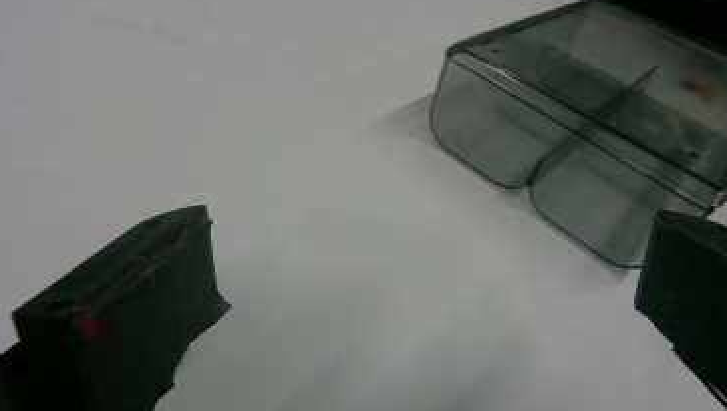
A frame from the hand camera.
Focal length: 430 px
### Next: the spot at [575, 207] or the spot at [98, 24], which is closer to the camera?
It's the spot at [575, 207].

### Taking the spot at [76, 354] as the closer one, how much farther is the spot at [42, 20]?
It's 0.19 meters deeper.

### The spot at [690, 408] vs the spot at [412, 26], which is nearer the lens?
The spot at [690, 408] is closer to the camera.

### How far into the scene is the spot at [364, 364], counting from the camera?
I'd estimate 0.14 meters.

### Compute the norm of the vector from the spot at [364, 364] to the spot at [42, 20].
I'd say 0.26 meters.

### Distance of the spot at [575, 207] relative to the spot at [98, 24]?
That's roughly 0.27 meters.

